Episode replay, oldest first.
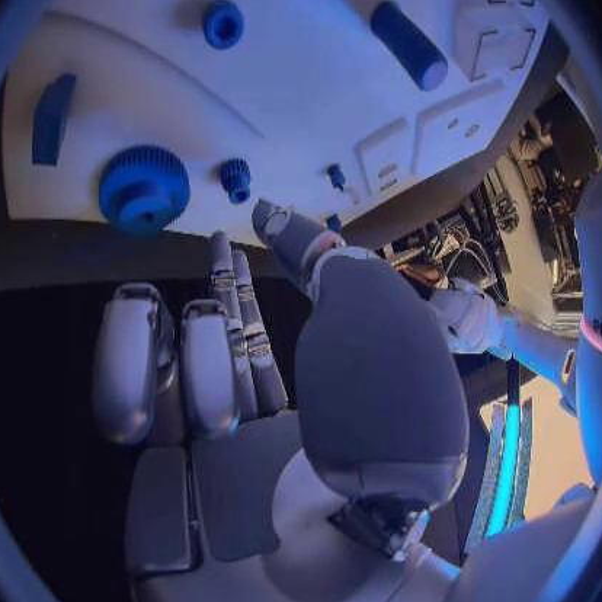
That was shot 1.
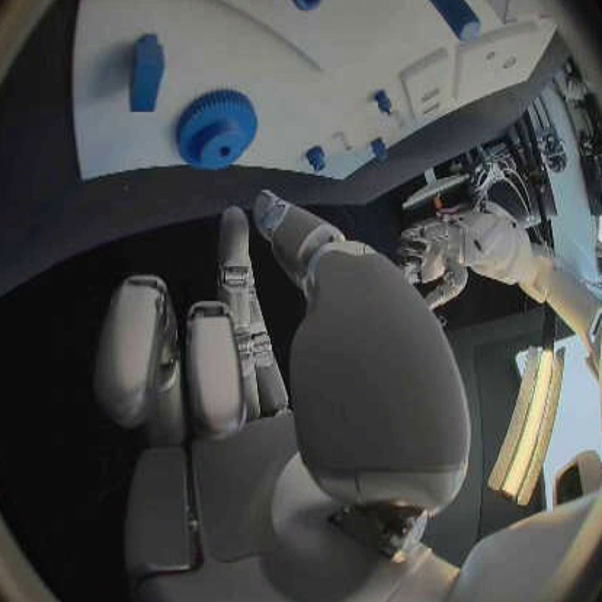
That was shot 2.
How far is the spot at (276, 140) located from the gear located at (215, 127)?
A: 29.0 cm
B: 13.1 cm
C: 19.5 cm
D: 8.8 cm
D
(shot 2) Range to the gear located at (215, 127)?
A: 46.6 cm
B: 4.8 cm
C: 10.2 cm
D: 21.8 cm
C
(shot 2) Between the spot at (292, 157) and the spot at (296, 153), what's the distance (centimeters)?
0.7 cm
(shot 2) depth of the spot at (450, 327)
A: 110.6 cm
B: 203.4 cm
B
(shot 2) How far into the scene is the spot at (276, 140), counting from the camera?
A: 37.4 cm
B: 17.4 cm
B
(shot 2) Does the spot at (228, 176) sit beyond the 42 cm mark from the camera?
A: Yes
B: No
B
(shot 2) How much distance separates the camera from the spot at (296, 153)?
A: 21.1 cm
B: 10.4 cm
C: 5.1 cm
A
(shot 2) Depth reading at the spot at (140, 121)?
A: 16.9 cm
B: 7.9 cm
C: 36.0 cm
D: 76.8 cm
B
